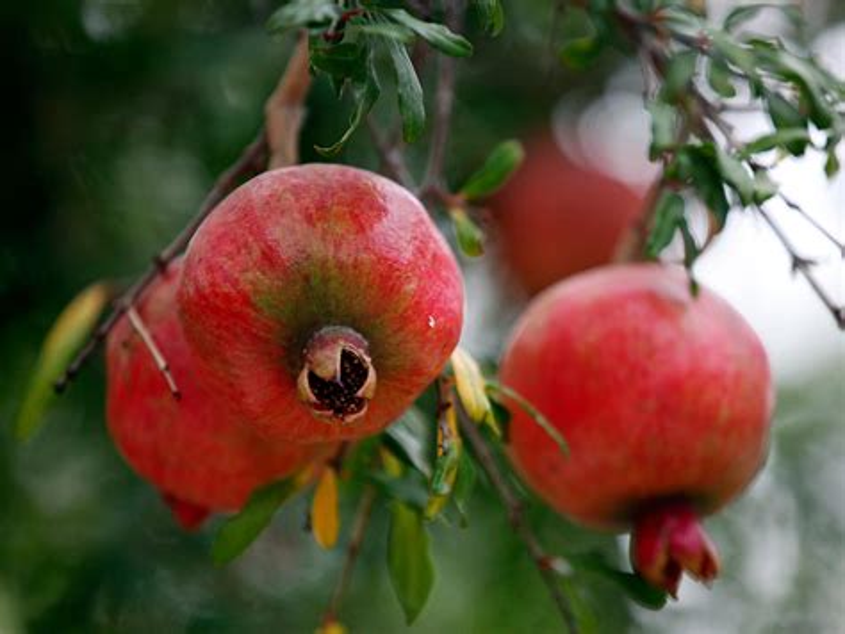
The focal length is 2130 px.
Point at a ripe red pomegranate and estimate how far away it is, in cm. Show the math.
Location: (640, 410)
Opposite edges: (594, 271), (697, 577)
Size in pixels = sqrt((697 - 594)^2 + (577 - 271)^2) = 323 px
Real size ≈ 10.0 cm
Depth = focal length * real size / size in pixels = 2130 * 10.0 / 323 = 65.9 cm
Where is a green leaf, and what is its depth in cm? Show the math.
Location: (59, 355)
Opposite edges: (18, 437), (97, 284)
Size in pixels = sqrt((97 - 18)^2 + (437 - 284)^2) = 172 px
Real size ≈ 5.6 cm
Depth = focal length * real size / size in pixels = 2130 * 5.6 / 172 = 69.3 cm
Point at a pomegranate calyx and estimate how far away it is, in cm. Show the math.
Location: (672, 547)
Opposite edges: (640, 515), (708, 583)
Size in pixels = sqrt((708 - 640)^2 + (583 - 515)^2) = 96 px
Real size ≈ 3.0 cm
Depth = focal length * real size / size in pixels = 2130 * 3.0 / 96 = 66.6 cm
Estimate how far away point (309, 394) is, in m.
0.54
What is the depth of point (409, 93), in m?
0.54
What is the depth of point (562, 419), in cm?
66.3
